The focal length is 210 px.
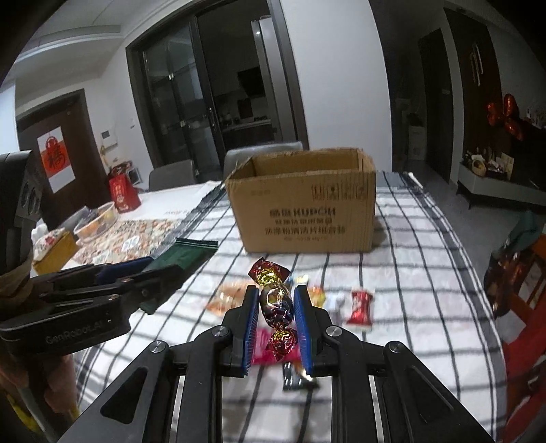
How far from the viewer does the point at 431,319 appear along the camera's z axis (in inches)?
8.25

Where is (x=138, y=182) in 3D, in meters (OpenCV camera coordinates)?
(-1.536, -0.580, 1.932)

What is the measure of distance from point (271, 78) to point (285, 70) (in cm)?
29.9

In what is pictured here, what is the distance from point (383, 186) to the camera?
1.791 ft

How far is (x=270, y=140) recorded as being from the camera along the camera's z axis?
3262mm

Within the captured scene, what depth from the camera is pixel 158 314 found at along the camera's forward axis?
306 millimetres

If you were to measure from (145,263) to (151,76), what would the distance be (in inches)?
87.91

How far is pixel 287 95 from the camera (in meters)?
1.270

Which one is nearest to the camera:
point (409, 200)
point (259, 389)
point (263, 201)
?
point (259, 389)

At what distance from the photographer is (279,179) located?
0.962 ft

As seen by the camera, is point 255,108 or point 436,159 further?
point 255,108

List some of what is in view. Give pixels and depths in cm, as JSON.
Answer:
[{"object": "crinkly red-and-gold twist-wrapped candy", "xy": [276, 307], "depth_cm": 11.0}, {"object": "checked tablecloth", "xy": [419, 272], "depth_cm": 28.0}, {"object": "open corrugated cardboard box", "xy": [303, 211], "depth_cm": 31.8}]

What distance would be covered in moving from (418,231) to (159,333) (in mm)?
513

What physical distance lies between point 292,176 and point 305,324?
0.774ft

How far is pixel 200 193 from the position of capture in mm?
772

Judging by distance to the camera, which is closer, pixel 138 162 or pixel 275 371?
pixel 275 371

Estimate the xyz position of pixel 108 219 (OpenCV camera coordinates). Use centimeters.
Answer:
(-75.2, -6.6, 72.4)

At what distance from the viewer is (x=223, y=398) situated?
0.606 ft
